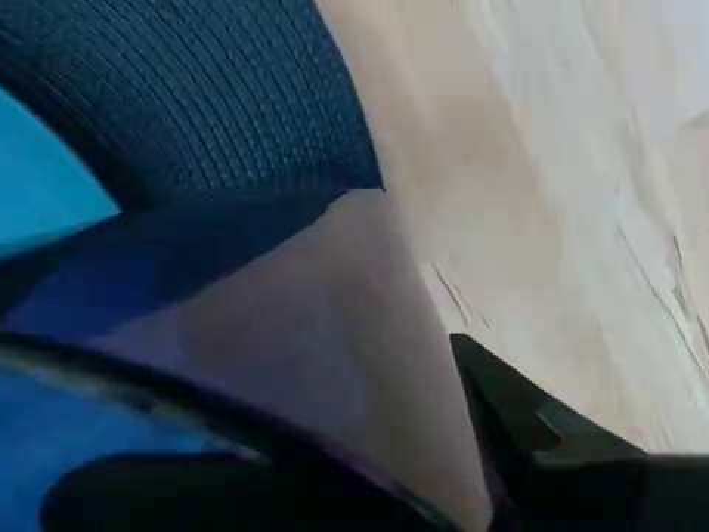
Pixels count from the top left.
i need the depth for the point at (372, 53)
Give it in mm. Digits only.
171
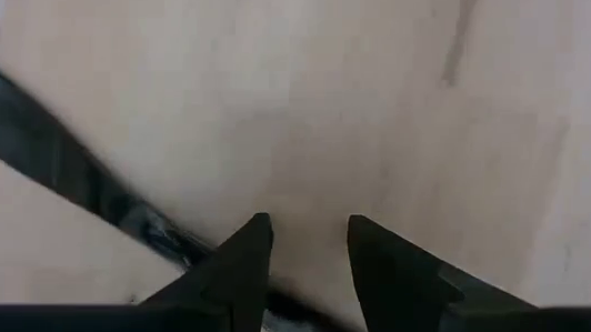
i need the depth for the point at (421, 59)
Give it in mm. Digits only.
110
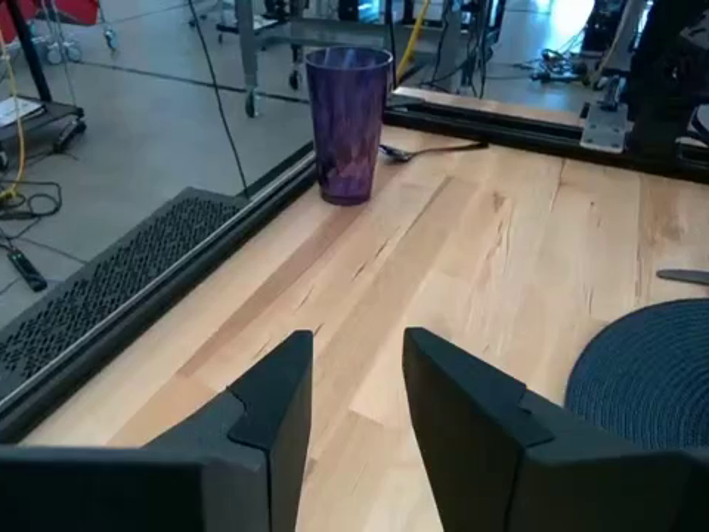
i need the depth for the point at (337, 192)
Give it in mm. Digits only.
559
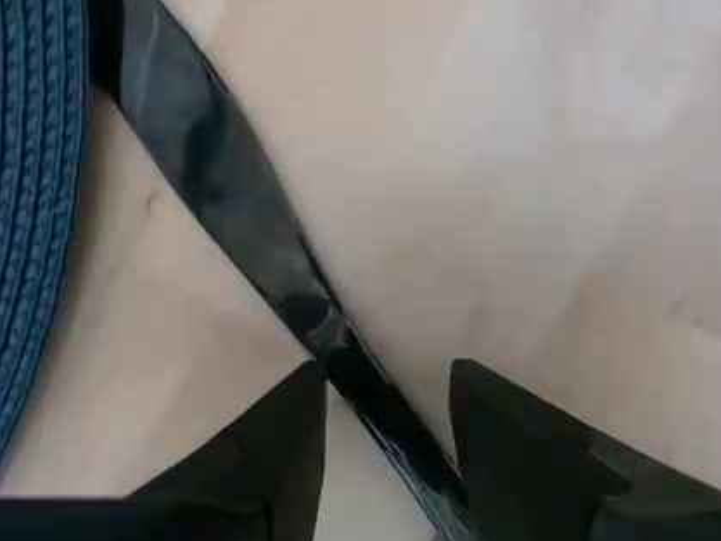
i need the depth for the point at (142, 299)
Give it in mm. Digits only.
116
